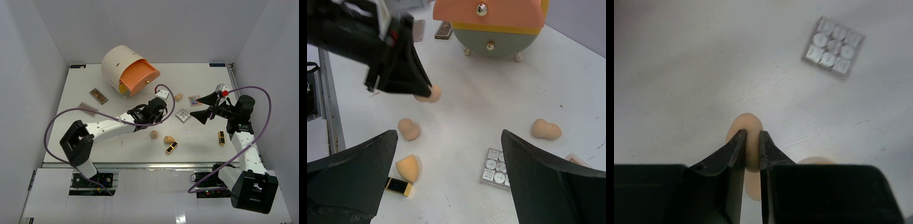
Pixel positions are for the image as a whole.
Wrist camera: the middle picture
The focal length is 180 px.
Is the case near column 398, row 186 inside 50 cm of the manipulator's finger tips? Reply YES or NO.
YES
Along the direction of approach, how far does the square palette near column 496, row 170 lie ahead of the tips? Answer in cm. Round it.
6 cm
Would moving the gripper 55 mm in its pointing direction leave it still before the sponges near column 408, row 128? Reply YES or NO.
YES
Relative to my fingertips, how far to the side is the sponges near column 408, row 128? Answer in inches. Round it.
4 in to the left
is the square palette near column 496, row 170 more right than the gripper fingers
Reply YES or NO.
YES
